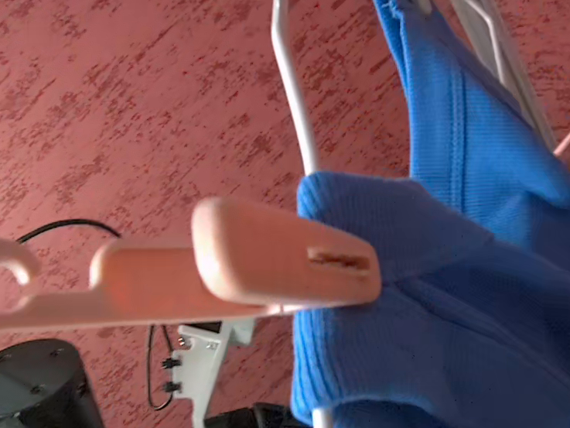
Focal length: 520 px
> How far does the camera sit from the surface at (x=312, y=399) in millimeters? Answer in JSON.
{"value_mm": 93}
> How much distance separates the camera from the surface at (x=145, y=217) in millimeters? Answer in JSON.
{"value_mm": 648}
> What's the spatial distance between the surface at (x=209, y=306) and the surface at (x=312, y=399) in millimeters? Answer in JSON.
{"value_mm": 25}
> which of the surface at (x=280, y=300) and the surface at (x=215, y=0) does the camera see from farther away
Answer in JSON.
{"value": "surface at (x=215, y=0)"}
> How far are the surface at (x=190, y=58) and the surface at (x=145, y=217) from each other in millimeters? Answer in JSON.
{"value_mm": 180}
